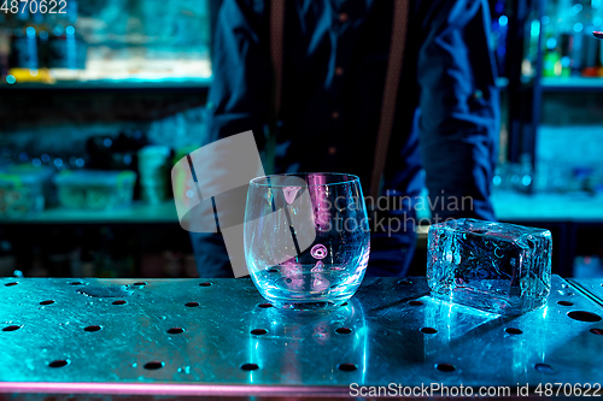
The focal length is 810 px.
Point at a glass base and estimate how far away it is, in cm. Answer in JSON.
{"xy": [309, 305], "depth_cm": 57.5}
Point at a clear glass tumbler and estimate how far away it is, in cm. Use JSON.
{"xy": [306, 239], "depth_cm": 54.3}
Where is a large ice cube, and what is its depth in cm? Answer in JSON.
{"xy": [490, 265], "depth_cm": 56.7}
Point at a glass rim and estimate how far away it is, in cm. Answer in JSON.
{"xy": [305, 175], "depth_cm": 57.7}
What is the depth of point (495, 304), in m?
0.569
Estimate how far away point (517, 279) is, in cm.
55.6
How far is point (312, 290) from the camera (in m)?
0.566
